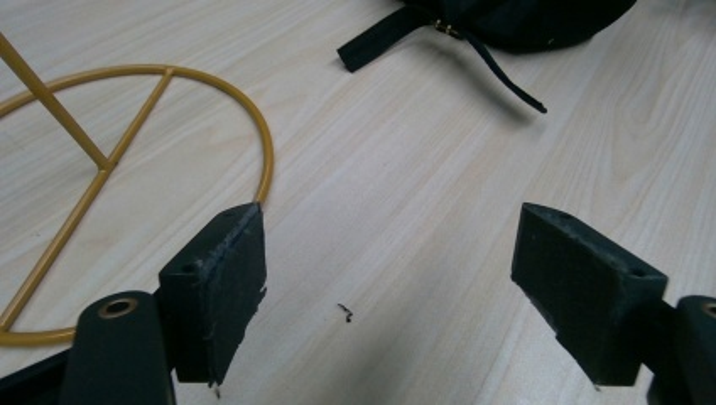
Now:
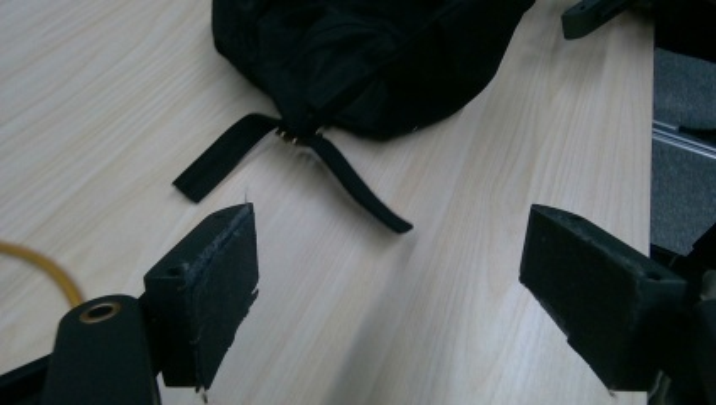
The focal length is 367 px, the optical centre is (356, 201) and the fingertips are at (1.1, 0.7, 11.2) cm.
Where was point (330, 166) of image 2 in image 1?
[478, 52]
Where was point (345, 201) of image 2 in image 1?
[482, 89]
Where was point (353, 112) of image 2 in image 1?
[495, 20]
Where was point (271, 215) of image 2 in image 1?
[415, 90]
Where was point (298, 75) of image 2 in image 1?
out of view
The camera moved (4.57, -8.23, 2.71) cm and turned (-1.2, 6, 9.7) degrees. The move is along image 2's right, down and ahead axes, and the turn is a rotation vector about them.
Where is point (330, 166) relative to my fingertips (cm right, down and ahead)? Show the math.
Match in image 1: (478, 52)
Lens distortion: small
Corrected for the turn = (478, 52) rotated by (1.2, -6, -9.7) degrees = (411, 32)
Disparity in y = 32 − 166 = -134 px
Pixels from centre = 32 − 201 = -169 px
Depth = (focal length × move down − pixels from centre × move ahead) / disparity = (367 × (-8.23) − (-169) × 2.71) / (-134) = (-3020.41 − (-457.99)) / (-134) = -2562.42 / (-134) = 19.1 cm
Right of the camera = (x − centre x) × depth / focal length = (330 − 356) × 19.1 / 367 = -1.4 cm
Down from the camera = (y − centre y) × depth / focal length = (166 − 201) × 19.1 / 367 = -1.8 cm
From the fingertips = (right, down, depth) − fingertips = (-1.4, -1.8, 19.1) − (1.1, 0.7, 11.2) = (-2.5, -2.5, 7.9) cm
Between the fingers? no
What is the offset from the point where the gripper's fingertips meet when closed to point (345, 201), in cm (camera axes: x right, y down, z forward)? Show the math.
Match in image 1: (482, 89)
Lens distortion: small
Corrected for the turn = (482, 89) rotated by (1.2, -6, -9.7) degrees = (421, 68)
Disparity in y = 68 − 201 = -133 px
Pixels from centre = 68 − 201 = -133 px
Depth = (focal length × move down − pixels from centre × move ahead) / disparity = (367 × (-8.23) − (-133) × 2.71) / (-133) = (-3020.41 − (-360.43)) / (-133) = -2659.98 / (-133) = 20.0 cm
Right of the camera = (x − centre x) × depth / focal length = (345 − 356) × 20.0 / 367 = -0.6 cm
Down from the camera = (y − centre y) × depth / focal length = (201 − 201) × 20.0 / 367 = 0.0 cm
From the fingertips = (right, down, depth) − fingertips = (-0.6, 0.0, 20.0) − (1.1, 0.7, 11.2) = (-1.7, -0.7, 8.8) cm
Between the fingers? no
